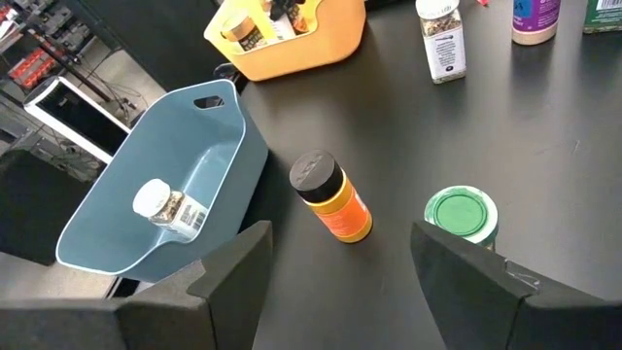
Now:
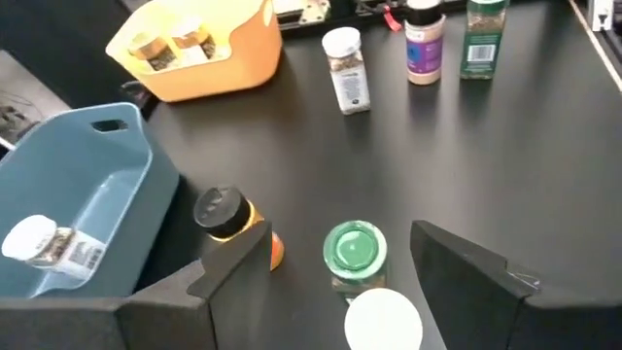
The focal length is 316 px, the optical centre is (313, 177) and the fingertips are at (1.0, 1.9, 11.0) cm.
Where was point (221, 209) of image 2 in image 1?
[315, 174]
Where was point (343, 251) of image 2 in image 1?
[446, 217]
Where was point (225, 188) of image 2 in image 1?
[319, 153]
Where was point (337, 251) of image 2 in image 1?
[439, 217]
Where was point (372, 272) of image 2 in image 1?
[480, 239]
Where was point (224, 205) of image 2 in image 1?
[317, 170]
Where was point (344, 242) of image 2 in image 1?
[447, 208]
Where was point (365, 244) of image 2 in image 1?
[472, 210]
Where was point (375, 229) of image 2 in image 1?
[483, 195]
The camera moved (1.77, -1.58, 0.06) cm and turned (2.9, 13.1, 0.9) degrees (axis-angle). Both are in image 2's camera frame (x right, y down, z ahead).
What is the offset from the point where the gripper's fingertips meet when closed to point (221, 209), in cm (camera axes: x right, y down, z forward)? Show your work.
Match in image 1: (315, 174)
Lens distortion: small
Corrected for the turn = (315, 174) rotated by (-2.9, -13.1, -0.9) degrees = (242, 191)
Disparity in x = 242 - 221 = 21 px
Pixels from centre = 242 - 313 = -71 px
Depth = (focal length * move right - pixels from centre * move ahead) / disparity = (316 * 1.77 - (-71) * 0.06) / 21 = (559.32 - (-4.26)) / 21 = 563.58 / 21 = 26.8 cm
Right of the camera = (x - centre x) * depth / focal length = (221 - 313) * 26.8 / 316 = -7.8 cm
Down from the camera = (y - centre y) * depth / focal length = (209 - 177) * 26.8 / 316 = 2.7 cm
From the fingertips = (right, down, depth) - fingertips = (-7.8, 2.7, 26.8) - (1.0, 1.9, 11.0) = (-8.8, 0.8, 15.8) cm
Between the fingers? no
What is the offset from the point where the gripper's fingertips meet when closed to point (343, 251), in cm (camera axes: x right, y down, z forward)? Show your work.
Match in image 1: (446, 217)
Lens distortion: small
Corrected for the turn = (446, 217) rotated by (-2.9, -13.1, -0.9) degrees = (368, 229)
Disparity in x = 368 - 343 = 25 px
Pixels from centre = 368 - 313 = 55 px
Depth = (focal length * move right - pixels from centre * move ahead) / disparity = (316 * 1.77 - 55 * 0.06) / 25 = (559.32 - 3.3) / 25 = 556.02 / 25 = 22.2 cm
Right of the camera = (x - centre x) * depth / focal length = (343 - 313) * 22.2 / 316 = 2.1 cm
Down from the camera = (y - centre y) * depth / focal length = (251 - 177) * 22.2 / 316 = 5.2 cm
From the fingertips = (right, down, depth) - fingertips = (2.1, 5.2, 22.2) - (1.0, 1.9, 11.0) = (1.1, 3.3, 11.2) cm
Between the fingers? no
